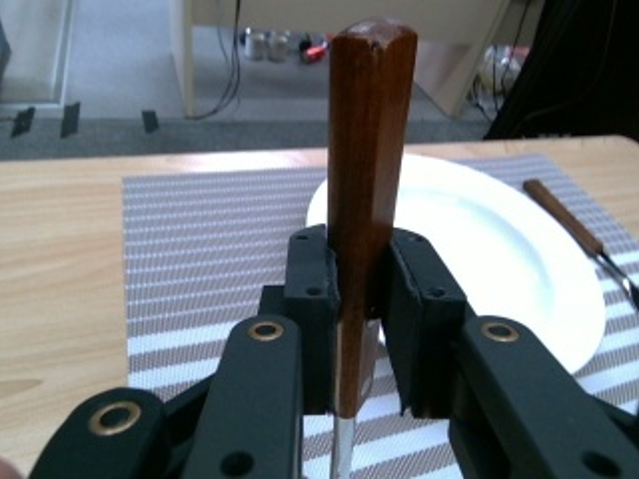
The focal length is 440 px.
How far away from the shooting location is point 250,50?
2.094 metres

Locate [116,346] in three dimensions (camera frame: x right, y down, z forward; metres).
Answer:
(-0.117, 0.061, 0.248)

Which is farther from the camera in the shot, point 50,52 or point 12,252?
point 50,52

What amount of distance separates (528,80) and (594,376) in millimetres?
1381

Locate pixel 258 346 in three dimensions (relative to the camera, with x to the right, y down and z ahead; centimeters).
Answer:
(-0.9, 1.6, 6.7)

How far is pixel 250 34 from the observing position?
2.075 m

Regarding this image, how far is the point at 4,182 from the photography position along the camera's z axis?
0.323 meters

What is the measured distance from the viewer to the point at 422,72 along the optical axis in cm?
212.8

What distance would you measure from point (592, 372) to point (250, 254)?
9.82 inches

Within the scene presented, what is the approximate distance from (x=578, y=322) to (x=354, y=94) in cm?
27.1

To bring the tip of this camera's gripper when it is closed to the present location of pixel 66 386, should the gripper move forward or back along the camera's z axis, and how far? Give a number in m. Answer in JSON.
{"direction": "forward", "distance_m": 0.114}

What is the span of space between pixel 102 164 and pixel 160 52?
186.1cm

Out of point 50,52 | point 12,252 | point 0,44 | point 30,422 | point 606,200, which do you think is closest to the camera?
point 30,422

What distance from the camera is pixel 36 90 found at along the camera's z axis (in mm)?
1582

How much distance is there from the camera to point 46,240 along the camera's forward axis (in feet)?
0.958

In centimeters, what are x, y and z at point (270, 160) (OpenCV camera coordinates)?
(-4.5, -7.3, 39.9)

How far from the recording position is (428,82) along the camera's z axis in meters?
2.113

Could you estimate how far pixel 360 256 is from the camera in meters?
0.093

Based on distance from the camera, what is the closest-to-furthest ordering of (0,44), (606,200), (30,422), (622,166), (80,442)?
1. (80,442)
2. (30,422)
3. (606,200)
4. (622,166)
5. (0,44)

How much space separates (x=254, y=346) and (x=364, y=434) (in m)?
0.195

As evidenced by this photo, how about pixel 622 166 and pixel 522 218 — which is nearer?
pixel 522 218

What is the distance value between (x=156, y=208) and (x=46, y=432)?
16.9cm

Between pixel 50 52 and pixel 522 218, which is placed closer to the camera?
pixel 522 218

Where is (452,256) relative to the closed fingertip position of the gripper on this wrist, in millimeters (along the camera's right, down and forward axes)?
(94, 6, 223)

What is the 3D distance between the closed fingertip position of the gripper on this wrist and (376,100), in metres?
0.048

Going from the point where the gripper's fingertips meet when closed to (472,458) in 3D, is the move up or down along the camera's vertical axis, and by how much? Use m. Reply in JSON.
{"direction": "down", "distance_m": 0.027}

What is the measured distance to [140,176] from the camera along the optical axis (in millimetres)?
353
